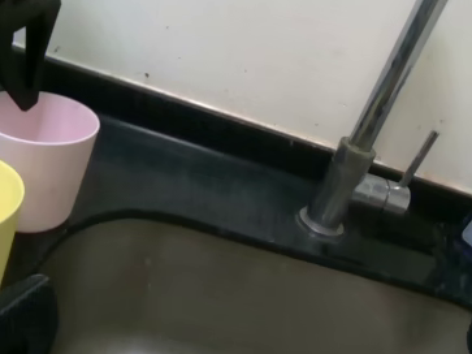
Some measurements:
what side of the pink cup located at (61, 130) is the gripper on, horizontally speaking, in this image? right
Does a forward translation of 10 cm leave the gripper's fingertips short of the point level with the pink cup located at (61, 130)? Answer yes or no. Yes.
